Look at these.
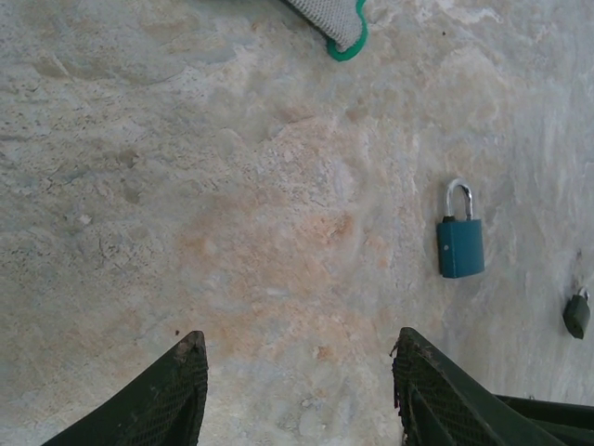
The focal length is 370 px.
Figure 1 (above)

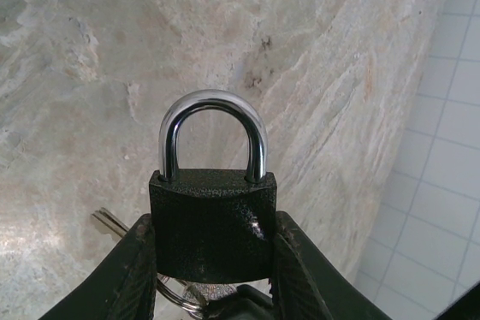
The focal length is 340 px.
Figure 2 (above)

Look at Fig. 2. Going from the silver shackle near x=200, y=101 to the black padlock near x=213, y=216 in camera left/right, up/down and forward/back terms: 0.3 centimetres right, 3.0 centimetres down and 0.3 centimetres back.
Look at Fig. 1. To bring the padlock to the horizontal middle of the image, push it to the left.
